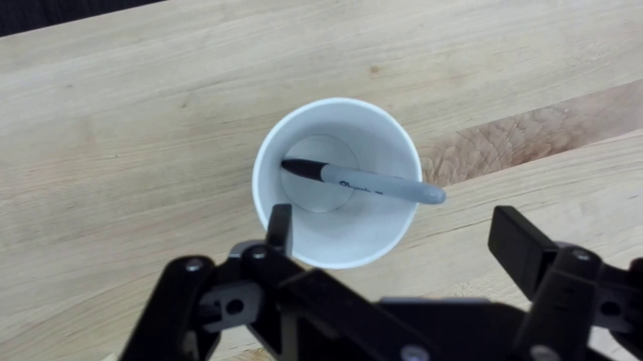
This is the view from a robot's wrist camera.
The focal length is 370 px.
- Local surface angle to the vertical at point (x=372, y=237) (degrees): 4 deg
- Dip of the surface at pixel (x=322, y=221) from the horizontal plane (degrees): 85 deg
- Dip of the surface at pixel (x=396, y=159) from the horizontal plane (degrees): 83 deg
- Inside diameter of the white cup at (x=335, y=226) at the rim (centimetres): 8.2 centimeters
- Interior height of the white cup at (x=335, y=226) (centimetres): 10.6 centimeters
